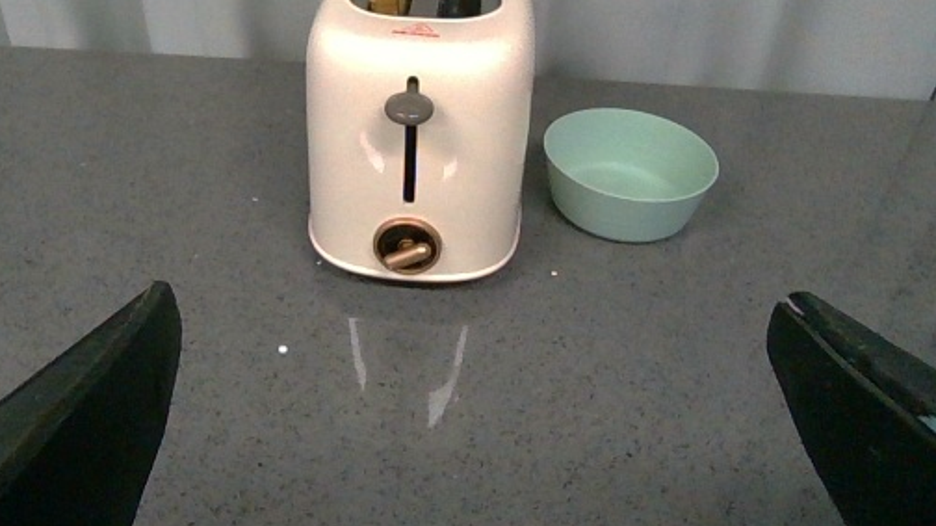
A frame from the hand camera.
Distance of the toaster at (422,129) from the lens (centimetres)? 38.1 cm
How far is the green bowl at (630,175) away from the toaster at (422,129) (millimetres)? 246 mm
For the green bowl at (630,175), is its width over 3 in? yes
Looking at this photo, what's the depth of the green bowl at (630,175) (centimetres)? 56.3 cm
